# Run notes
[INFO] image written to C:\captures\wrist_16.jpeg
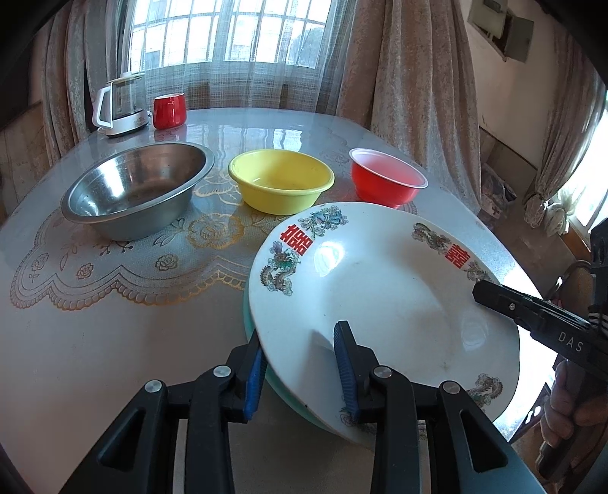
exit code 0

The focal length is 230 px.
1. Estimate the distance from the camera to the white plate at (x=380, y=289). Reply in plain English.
The white plate at (x=380, y=289) sits about 7.0 in away.
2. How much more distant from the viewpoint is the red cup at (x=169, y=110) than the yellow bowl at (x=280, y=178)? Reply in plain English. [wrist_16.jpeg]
Depth difference is 4.3 in.
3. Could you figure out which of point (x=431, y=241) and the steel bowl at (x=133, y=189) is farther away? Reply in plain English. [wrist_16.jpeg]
Looks like the steel bowl at (x=133, y=189).
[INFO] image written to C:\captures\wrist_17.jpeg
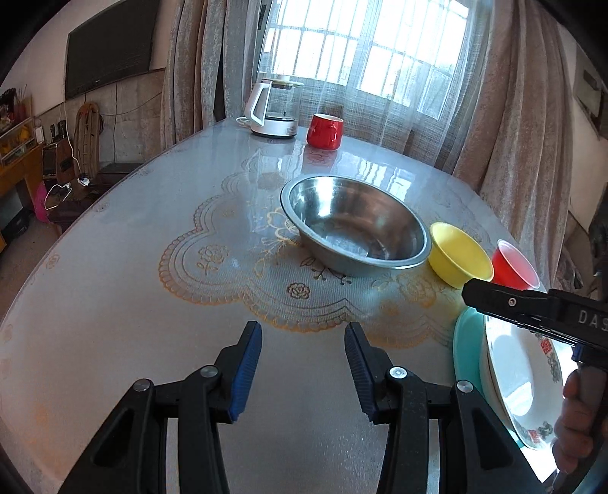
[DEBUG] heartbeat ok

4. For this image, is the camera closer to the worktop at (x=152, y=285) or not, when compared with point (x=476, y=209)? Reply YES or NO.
YES
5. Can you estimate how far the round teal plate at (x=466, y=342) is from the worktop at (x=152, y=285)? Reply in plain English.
My estimate is 12.8 in.
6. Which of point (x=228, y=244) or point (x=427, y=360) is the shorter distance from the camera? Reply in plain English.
It's point (x=427, y=360).
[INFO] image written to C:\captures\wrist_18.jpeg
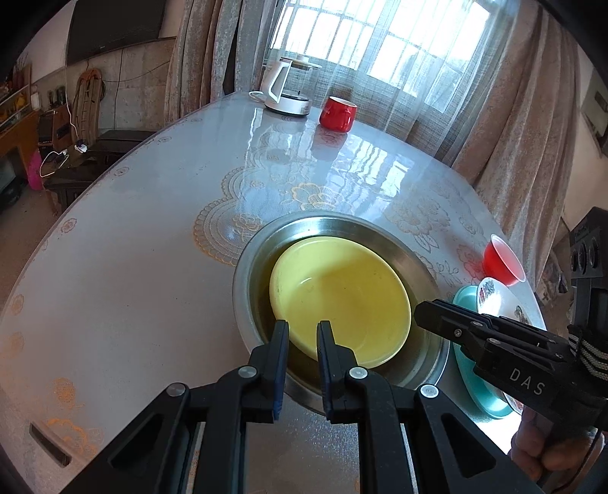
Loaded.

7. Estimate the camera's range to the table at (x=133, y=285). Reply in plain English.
I'd say 6.7 in.
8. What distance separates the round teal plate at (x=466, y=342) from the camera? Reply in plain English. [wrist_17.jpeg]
It's 7.6 in away.
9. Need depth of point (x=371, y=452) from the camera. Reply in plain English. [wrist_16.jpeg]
It's roughly 4.2 in from the lens.
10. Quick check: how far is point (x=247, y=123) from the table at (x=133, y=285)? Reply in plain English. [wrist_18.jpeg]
I get 17.2 in.
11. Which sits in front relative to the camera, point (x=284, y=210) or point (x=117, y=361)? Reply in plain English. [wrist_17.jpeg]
Looks like point (x=117, y=361).
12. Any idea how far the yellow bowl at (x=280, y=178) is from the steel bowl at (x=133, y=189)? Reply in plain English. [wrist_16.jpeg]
I'd say 7.6 in.
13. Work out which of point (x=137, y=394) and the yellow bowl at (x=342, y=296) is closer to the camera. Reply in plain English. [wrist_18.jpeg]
I'd say point (x=137, y=394).
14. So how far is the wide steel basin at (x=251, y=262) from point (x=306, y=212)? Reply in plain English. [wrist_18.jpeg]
That's roughly 3.0 in.
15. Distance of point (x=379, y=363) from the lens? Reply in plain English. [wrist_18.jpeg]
Depth: 5.9 in.
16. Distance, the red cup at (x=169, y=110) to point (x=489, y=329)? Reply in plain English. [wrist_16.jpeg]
Roughly 26.6 in in a straight line.
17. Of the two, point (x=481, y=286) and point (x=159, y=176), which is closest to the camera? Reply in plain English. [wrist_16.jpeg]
Closer: point (x=481, y=286)
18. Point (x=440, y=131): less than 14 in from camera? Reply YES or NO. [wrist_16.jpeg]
NO
